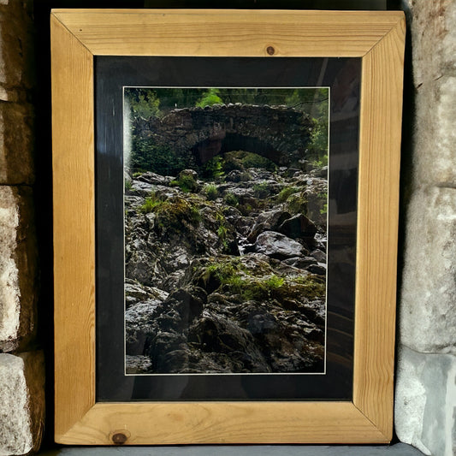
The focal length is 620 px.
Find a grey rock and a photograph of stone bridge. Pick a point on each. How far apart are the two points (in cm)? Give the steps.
Grey rock: pixel (429, 273), depth ~ 69.1 cm
Photograph of stone bridge: pixel (227, 231), depth ~ 72.1 cm
Gap in the image plane ~ 23.2 cm
Depth gap = 72.1 - 69.1 = 3.0 cm
Total distance = sqrt(gap in the image plane**2 + depth gap**2) = sqrt(23.2**2 + 3.0**2) = 23.4 cm
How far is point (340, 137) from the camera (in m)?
0.71
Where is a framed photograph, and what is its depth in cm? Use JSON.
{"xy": [226, 225], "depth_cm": 72.0}
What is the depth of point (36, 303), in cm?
71.5
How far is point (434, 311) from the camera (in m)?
0.69
